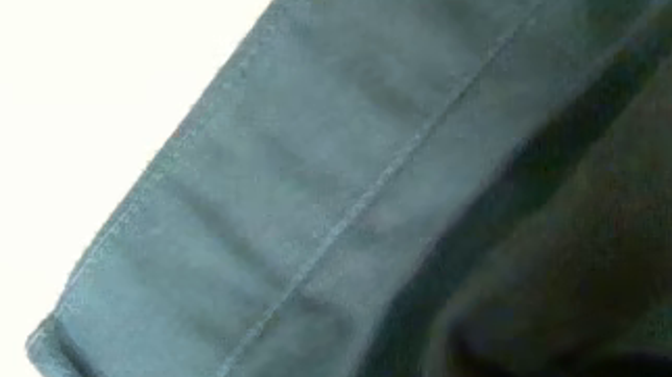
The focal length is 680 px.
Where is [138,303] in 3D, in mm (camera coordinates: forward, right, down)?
(149, -42, 25)

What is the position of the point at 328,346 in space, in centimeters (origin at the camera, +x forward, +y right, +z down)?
(13.7, -0.1, 3.2)

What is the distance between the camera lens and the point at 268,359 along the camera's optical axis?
0.141 meters

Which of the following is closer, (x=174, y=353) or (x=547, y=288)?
(x=547, y=288)

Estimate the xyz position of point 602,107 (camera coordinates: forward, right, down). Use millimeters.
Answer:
(125, 51, -16)

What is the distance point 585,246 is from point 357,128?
0.163ft

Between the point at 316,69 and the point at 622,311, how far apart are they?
3.02 inches

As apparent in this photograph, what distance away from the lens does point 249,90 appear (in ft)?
0.453

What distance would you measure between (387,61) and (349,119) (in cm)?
1.3

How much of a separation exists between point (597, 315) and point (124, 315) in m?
0.099

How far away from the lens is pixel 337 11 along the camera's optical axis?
0.131 metres

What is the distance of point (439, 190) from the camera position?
0.130 metres

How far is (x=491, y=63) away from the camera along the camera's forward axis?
0.126 m

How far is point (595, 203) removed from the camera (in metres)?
0.126

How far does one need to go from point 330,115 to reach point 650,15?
63 mm

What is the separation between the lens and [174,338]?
0.482 feet

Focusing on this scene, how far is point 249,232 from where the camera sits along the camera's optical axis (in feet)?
0.458

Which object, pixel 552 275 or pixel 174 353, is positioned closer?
pixel 552 275

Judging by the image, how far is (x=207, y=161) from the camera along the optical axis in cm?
14.1
